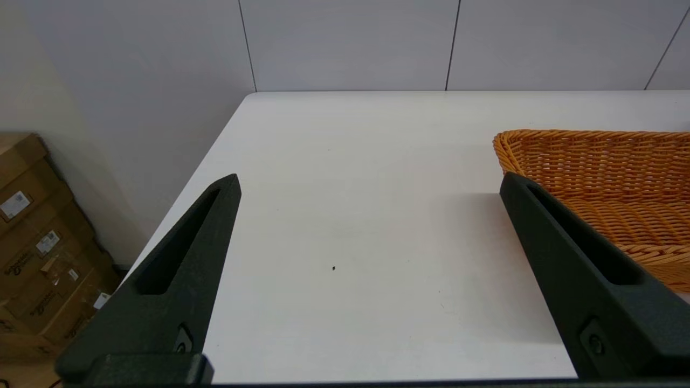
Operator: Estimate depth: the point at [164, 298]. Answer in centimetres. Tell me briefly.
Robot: The point at [164, 298] is at a depth of 7.3 centimetres.
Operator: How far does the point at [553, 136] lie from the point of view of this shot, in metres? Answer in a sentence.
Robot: The camera is separated from the point at [553, 136] by 0.404 metres.
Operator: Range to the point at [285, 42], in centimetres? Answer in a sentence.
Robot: Relative to the camera, the point at [285, 42] sits at a depth of 67.8 centimetres.
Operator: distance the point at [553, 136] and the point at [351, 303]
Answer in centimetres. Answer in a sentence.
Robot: The vector from the point at [553, 136] to the point at [351, 303] has a length of 30.1 centimetres.
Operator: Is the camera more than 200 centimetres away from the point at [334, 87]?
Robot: no
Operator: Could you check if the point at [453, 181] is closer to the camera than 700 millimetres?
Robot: yes
